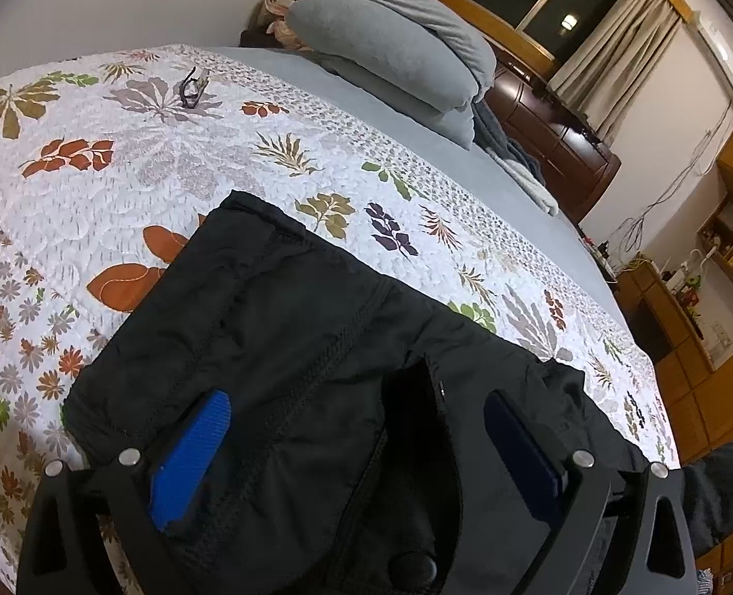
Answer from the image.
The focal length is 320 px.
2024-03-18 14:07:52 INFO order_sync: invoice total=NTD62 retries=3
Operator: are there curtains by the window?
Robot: Yes, there are.
Operator: Estimate depth: the spot at (321, 365). Tell me briefly.
Robot: Somewhere near 137 mm.
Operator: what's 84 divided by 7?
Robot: 84 divided by 7 is 12.
Operator: Tell me whether the spot at (127, 393) is closer to the camera than the floral quilt located at (98, 216). Answer yes or no.
Robot: Yes
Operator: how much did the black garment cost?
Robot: Can't tell from a photo.
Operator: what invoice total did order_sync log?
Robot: The logged invoice total is NTD62.
Operator: The spot at (370, 293) or the spot at (358, 159): which one is nearer the camera? Tell me briefly.
Robot: The spot at (370, 293), by the look of it.
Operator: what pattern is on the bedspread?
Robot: Leaves and small flowers
